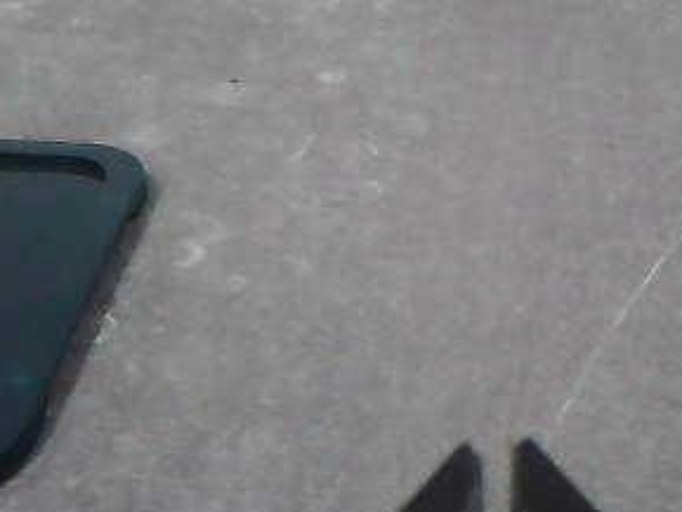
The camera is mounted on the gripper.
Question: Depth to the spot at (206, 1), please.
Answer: 52.5cm from the camera.

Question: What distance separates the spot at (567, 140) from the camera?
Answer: About 42.2cm from the camera.

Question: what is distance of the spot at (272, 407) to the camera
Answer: The spot at (272, 407) sits about 29.9cm away.

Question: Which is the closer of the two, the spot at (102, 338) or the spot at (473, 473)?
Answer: The spot at (473, 473) is closer.

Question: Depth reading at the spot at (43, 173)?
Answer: About 38.9cm from the camera.

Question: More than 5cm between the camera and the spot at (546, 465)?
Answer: yes

